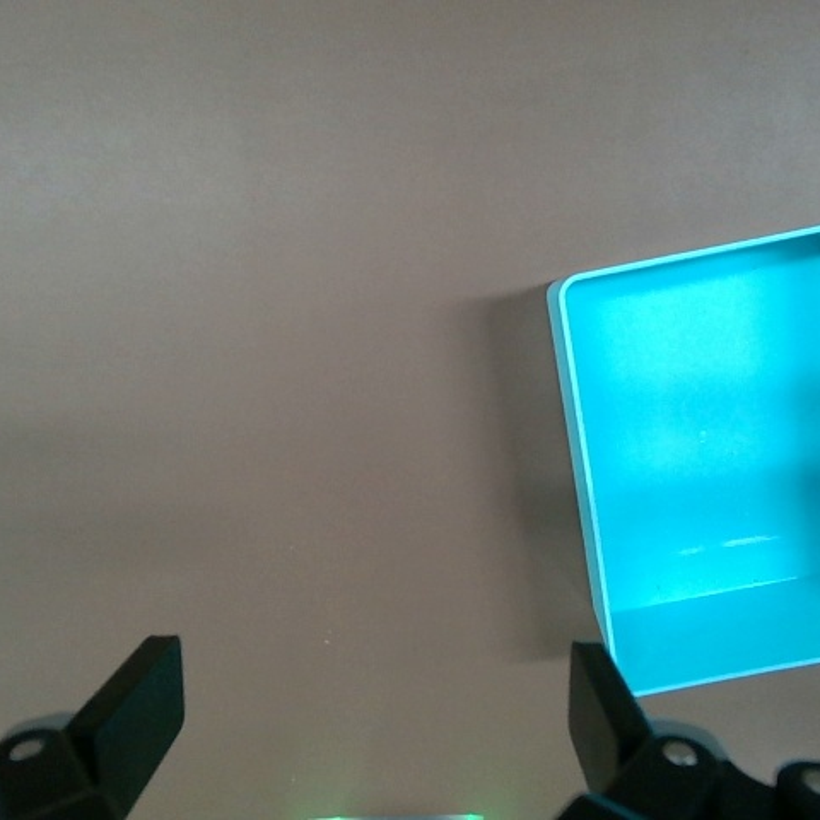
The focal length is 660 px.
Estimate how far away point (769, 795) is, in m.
0.10
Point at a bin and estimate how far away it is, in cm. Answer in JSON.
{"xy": [573, 410], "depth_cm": 49.3}
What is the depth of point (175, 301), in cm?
52.3
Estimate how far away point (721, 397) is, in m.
0.55
